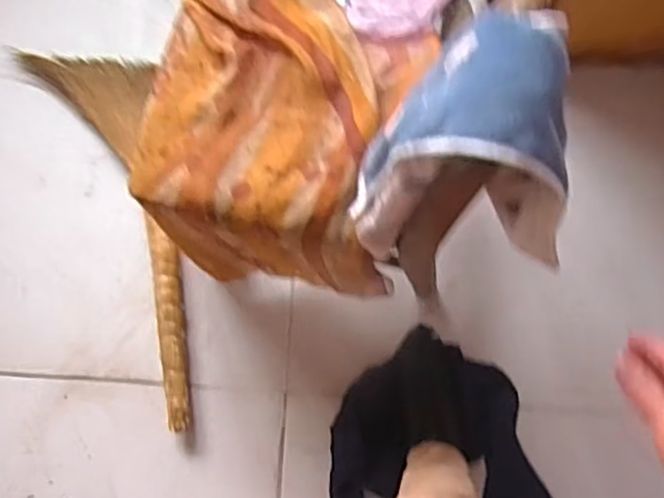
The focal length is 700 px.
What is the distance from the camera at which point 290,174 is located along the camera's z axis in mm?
878

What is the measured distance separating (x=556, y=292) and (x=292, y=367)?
19.50 inches

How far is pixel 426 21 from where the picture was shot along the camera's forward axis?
912mm

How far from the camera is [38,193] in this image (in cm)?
135.4

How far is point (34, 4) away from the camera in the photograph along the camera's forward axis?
143.6cm

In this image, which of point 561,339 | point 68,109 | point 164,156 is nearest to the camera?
point 164,156

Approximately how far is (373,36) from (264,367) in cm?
64.0

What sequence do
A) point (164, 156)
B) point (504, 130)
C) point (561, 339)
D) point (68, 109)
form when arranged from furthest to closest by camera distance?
1. point (68, 109)
2. point (561, 339)
3. point (164, 156)
4. point (504, 130)

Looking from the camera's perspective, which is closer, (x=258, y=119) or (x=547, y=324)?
(x=258, y=119)

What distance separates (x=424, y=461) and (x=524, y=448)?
0.253 m

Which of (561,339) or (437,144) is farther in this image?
(561,339)

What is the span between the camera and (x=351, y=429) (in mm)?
1254

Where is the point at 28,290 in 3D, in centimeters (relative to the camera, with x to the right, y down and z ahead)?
(-58.0, 8.1, 133.5)

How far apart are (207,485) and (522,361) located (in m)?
0.626

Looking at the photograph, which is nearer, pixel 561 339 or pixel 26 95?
pixel 561 339

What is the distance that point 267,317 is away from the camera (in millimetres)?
1296

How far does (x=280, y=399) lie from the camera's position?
1282mm

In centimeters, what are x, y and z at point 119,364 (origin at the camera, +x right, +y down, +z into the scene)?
(-40.0, 21.9, 129.9)

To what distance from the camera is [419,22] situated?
91.2 centimetres

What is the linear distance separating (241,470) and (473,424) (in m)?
0.441

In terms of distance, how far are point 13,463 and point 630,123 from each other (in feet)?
4.433

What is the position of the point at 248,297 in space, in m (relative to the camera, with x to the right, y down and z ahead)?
(-0.156, 0.092, 1.301)

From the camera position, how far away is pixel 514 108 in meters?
0.460
